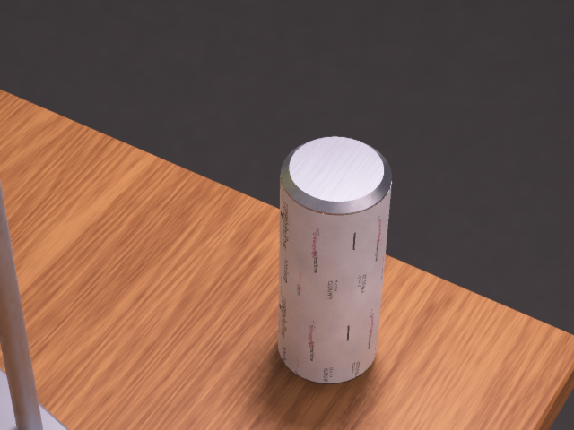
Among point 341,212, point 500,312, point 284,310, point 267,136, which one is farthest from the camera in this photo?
point 267,136

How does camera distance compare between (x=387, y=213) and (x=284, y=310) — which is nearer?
(x=387, y=213)

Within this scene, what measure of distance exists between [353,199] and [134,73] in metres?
1.406

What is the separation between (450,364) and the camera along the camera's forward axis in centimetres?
78.1

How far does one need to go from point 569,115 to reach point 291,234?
1.359m

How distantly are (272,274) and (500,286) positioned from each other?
3.228 feet

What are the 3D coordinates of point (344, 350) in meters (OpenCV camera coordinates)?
(0.030, 0.069, 0.747)

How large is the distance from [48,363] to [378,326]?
0.577 ft

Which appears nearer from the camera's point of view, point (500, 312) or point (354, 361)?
point (354, 361)

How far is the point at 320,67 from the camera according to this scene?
206.2cm

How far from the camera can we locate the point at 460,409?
76.0 cm

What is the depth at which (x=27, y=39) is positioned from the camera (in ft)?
6.882

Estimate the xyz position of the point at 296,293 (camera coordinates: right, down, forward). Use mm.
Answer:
(5, 39, 725)

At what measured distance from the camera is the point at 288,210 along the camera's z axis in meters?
0.692

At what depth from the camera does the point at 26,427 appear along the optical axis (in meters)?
0.720

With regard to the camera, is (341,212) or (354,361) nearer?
(341,212)

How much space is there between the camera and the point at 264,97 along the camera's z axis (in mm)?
2015

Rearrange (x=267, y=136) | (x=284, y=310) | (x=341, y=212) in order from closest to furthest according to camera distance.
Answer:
(x=341, y=212) < (x=284, y=310) < (x=267, y=136)

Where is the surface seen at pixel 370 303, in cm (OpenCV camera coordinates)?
(4.2, 4.4, 73.3)

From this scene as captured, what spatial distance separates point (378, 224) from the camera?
69.5 centimetres

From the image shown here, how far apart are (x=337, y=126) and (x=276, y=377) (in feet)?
4.003

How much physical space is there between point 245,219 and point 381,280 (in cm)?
14.5

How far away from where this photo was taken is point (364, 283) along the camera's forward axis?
2.353ft
